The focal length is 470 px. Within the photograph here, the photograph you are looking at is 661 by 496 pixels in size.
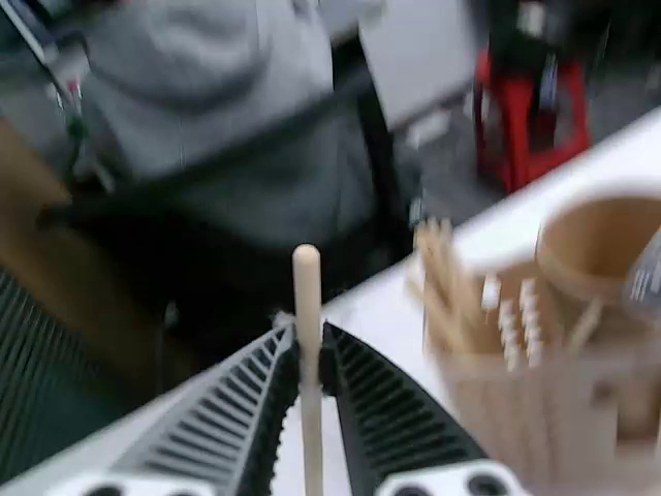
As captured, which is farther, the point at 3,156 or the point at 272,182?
the point at 3,156

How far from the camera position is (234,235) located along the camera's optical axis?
2.385 ft

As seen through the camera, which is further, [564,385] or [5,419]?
[5,419]

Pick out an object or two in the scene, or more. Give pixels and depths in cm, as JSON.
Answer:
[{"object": "red stool", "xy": [517, 112], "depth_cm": 145.7}]

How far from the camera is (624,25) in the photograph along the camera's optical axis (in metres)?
1.94

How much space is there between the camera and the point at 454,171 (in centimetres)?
184.5

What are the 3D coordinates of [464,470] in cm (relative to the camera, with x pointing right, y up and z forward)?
(2.2, -3.7, 7.8)

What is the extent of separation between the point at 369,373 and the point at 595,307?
0.16 m

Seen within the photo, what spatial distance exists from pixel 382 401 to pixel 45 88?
1713mm

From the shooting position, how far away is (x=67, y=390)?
986 mm

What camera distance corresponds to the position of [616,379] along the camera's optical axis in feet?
0.81

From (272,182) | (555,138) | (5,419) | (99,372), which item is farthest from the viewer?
(555,138)

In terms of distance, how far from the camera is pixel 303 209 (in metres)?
0.74

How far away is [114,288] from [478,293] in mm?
1137

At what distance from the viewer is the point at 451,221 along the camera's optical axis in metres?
1.65

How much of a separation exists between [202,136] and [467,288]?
1.923 ft

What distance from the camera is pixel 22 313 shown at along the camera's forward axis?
0.97 meters

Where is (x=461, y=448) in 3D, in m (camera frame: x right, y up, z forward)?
(0.024, -0.036, 0.085)
